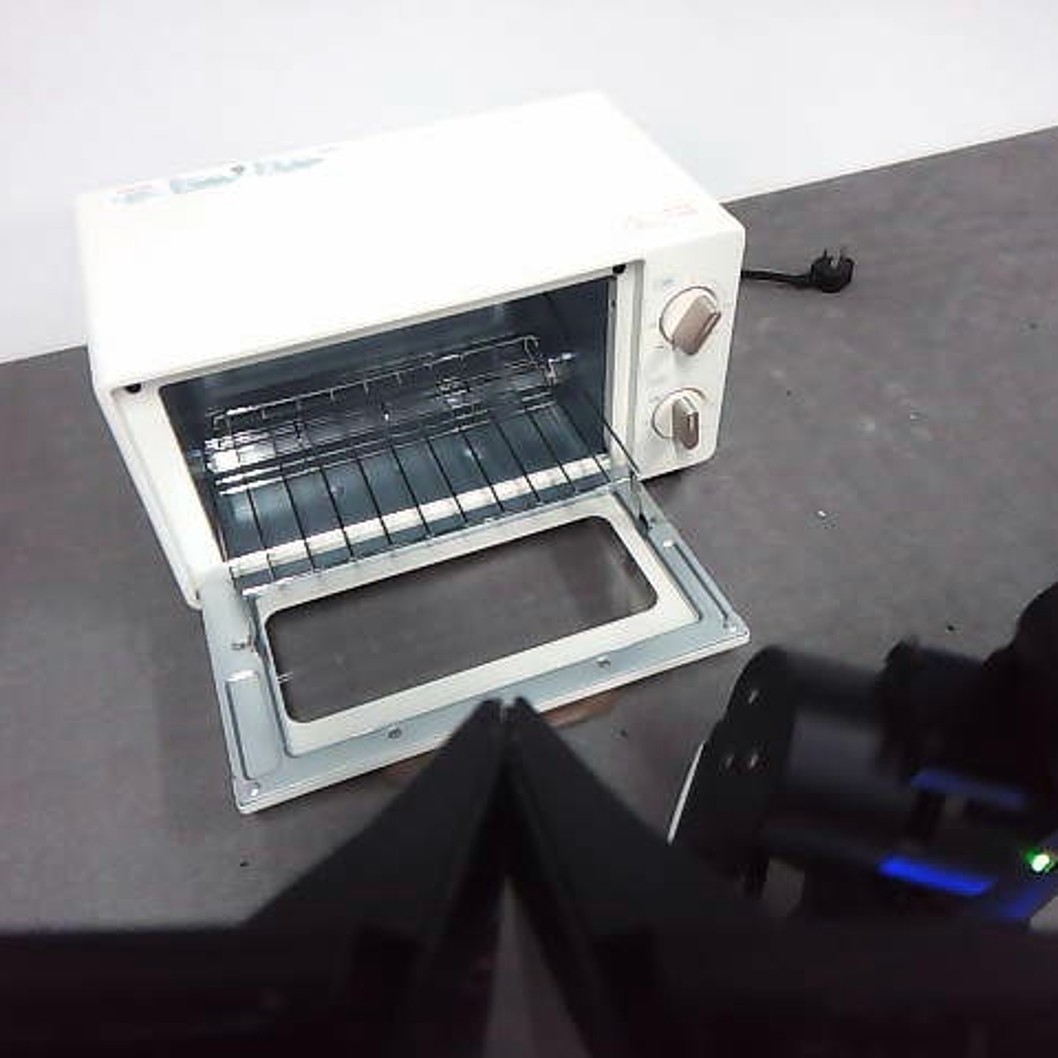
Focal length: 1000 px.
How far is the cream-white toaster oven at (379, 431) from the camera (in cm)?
57.5
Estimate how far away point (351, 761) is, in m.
0.52
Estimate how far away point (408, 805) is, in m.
0.10
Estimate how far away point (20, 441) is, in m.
0.78
